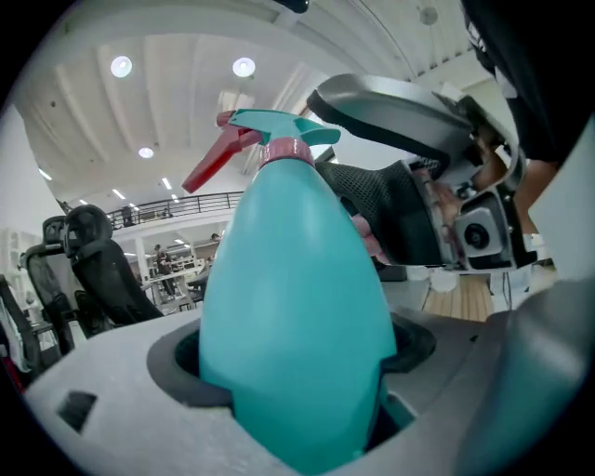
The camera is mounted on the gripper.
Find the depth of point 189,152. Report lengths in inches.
174
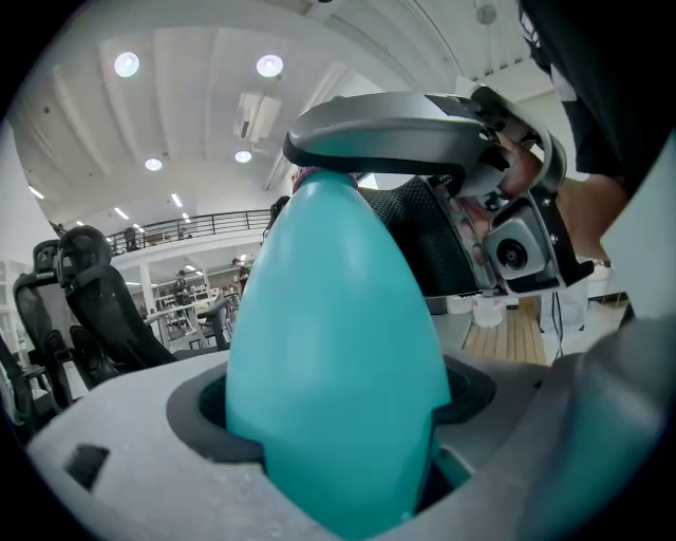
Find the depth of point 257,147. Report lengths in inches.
157
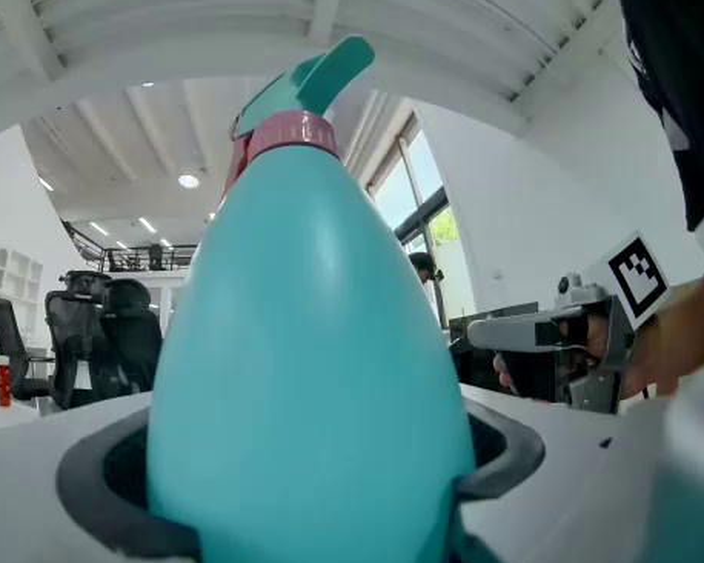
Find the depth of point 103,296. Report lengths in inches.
28
